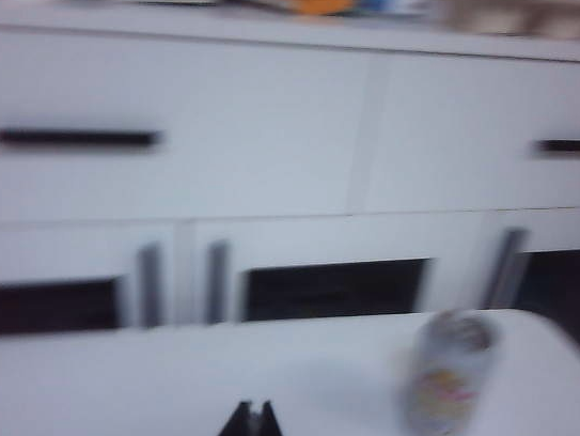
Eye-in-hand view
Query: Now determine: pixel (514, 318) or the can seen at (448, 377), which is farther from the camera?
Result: pixel (514, 318)
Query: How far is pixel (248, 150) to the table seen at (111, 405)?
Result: 29 cm
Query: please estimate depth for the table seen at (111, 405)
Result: 46 cm
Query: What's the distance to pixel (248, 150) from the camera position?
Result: 53 cm
